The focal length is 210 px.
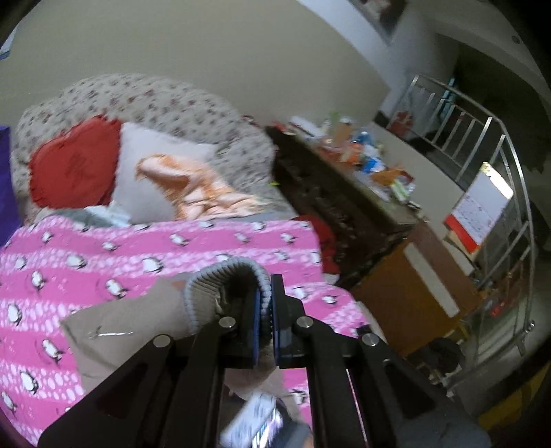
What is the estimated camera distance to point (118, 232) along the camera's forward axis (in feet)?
1.547

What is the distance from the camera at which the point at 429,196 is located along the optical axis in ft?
4.330

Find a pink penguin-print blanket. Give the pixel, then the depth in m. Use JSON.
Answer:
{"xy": [103, 255], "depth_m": 0.386}

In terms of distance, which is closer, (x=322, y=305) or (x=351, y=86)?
(x=322, y=305)

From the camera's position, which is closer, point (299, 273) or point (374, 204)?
point (299, 273)

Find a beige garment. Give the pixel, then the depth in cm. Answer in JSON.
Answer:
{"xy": [131, 324], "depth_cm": 29.9}

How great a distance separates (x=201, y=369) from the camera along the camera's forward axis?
0.175 ft

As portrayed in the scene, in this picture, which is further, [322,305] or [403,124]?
[403,124]

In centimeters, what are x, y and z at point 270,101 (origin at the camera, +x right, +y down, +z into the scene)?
(3.7, -76.7, 114.3)

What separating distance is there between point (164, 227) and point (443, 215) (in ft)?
5.928

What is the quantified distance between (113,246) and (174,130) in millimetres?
530

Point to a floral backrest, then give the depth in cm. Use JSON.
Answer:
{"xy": [165, 100], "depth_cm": 66.0}

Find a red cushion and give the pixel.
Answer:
[74,162]

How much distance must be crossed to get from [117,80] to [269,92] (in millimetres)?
856

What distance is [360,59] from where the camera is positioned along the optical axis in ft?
3.606

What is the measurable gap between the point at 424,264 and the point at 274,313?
751mm

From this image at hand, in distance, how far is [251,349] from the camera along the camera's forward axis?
6.9cm

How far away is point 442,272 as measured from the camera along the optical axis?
1.717 ft

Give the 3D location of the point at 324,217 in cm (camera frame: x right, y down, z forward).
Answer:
(29.8, -4.5, 103.2)

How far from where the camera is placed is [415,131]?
1.454 m

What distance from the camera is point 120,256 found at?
16.16 inches
